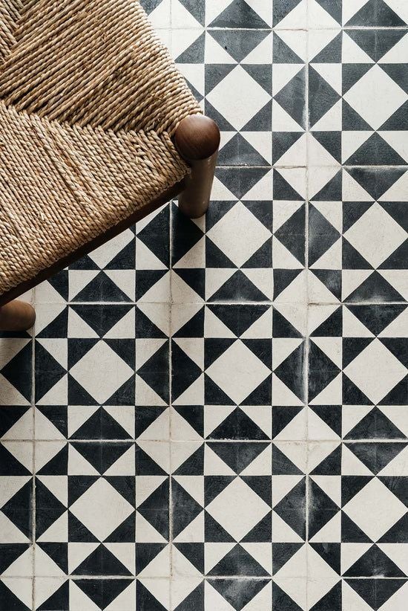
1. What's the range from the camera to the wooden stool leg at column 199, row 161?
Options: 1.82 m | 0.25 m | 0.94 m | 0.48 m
0.94 m
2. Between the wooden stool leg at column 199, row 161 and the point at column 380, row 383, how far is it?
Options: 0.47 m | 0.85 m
0.47 m
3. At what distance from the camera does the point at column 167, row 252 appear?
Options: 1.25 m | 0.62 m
1.25 m
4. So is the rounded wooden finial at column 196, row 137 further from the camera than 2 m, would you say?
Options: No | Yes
No
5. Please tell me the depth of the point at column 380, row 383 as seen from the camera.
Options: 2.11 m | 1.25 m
1.25 m
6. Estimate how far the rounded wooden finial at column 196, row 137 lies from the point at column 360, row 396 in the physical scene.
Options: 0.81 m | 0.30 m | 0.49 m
0.49 m
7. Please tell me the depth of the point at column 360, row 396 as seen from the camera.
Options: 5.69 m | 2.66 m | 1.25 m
1.25 m
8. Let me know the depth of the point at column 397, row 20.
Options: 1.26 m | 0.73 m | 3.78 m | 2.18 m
1.26 m
